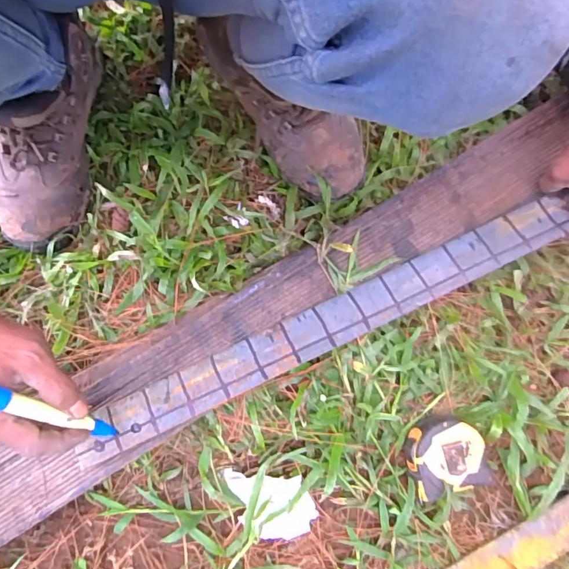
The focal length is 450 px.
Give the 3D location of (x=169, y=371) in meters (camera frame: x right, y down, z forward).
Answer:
(-0.121, 0.091, 0.464)

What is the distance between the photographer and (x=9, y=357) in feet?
1.09

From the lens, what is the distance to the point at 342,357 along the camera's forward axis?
50.0 centimetres

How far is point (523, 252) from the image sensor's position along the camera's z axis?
1.709 ft

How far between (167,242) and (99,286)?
95 mm

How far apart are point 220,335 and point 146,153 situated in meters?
0.24

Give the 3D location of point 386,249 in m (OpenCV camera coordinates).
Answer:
(0.112, -0.038, 0.518)

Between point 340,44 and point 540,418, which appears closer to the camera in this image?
point 340,44

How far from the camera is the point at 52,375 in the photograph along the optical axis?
34.1 cm

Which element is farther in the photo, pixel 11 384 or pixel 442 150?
pixel 442 150

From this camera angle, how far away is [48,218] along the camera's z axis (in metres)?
0.50

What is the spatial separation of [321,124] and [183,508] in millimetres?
456

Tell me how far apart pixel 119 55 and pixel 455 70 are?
1.680 ft

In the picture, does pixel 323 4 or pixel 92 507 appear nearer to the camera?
pixel 323 4

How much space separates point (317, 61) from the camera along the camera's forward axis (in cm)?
24.4

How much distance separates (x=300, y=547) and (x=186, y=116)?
527 mm

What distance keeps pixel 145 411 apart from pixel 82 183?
27.8cm

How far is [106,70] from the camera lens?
59.6 centimetres

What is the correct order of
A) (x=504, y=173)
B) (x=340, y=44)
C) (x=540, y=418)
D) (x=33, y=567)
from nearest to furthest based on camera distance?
(x=340, y=44) < (x=33, y=567) < (x=540, y=418) < (x=504, y=173)

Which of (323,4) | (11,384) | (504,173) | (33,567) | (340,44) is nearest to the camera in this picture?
(323,4)

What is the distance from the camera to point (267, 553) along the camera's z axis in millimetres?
467

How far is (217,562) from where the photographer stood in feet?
1.48

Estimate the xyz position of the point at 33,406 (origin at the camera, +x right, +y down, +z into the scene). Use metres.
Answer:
(-0.196, 0.096, 0.338)
